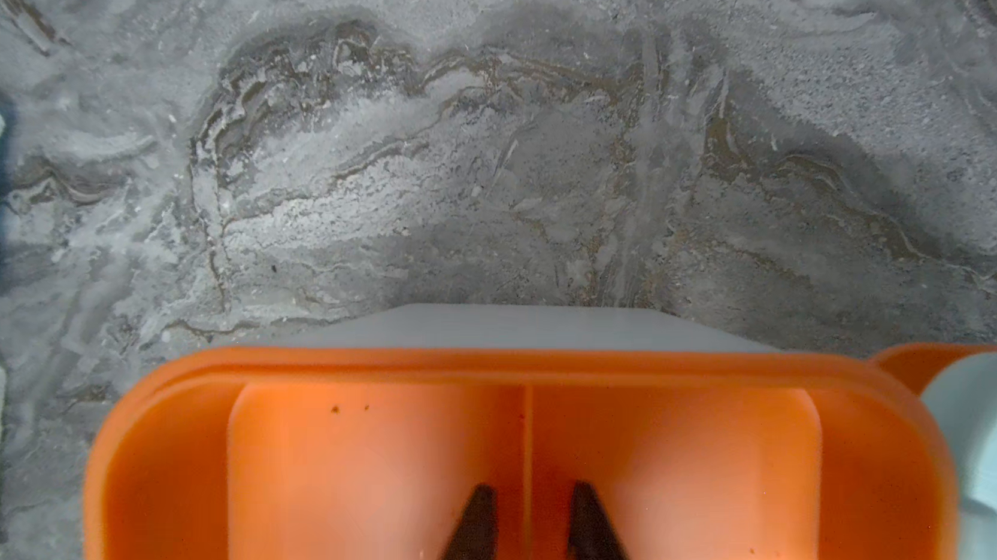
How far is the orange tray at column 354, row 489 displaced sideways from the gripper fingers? left by 4.7 cm
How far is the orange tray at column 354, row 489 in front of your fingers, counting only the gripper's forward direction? 0.6 cm
